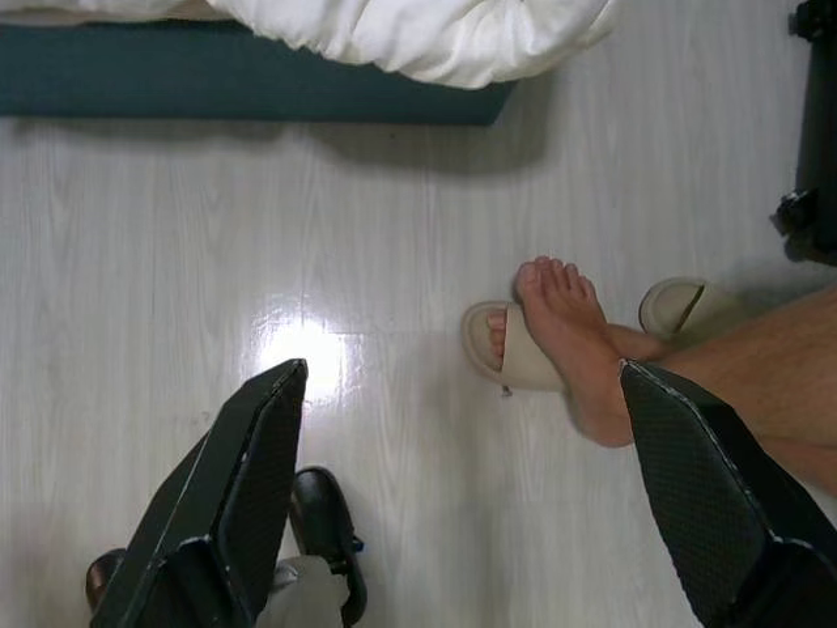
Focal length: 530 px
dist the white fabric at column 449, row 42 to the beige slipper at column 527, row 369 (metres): 0.383
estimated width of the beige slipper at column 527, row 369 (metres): 0.077
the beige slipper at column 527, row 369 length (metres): 0.118
